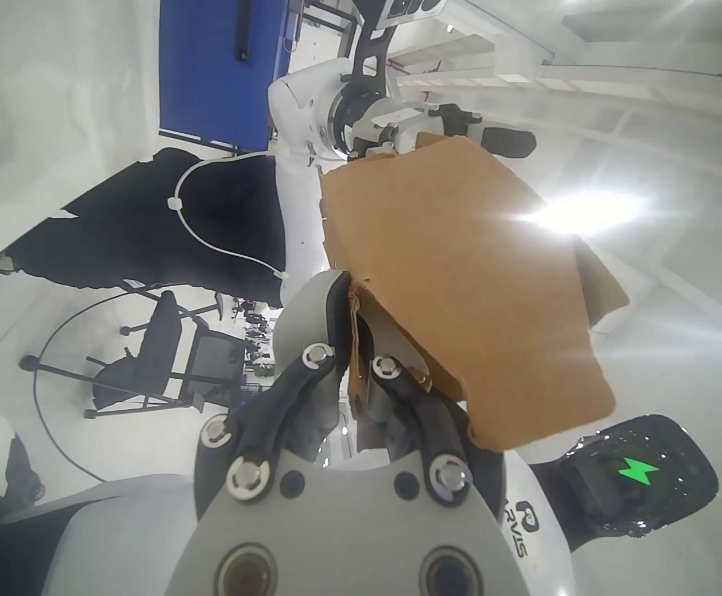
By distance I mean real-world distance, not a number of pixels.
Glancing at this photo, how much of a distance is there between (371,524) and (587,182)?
6390 mm

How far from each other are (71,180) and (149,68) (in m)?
0.210

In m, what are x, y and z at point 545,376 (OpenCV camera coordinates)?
(0.056, 0.022, 0.075)

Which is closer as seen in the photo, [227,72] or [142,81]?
[142,81]

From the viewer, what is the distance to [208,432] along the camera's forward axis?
0.225 feet

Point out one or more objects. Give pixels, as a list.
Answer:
- carton (461,271)

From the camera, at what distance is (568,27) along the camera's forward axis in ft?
12.819

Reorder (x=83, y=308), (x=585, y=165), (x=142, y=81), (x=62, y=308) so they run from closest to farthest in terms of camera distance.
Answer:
(x=142, y=81) < (x=62, y=308) < (x=83, y=308) < (x=585, y=165)

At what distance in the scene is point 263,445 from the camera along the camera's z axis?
0.205 ft

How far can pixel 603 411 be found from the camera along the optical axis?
6.8 centimetres

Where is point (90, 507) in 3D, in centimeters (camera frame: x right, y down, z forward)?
(-31.8, 25.6, 29.5)

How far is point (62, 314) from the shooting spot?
1147 mm

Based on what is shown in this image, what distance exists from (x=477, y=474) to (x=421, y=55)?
7.986 m

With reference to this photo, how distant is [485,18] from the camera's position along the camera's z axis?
13.809ft

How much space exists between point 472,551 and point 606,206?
20.387 feet

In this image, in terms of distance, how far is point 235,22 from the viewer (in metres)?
0.366

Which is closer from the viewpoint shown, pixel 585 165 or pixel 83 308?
pixel 83 308

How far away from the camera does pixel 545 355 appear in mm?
77
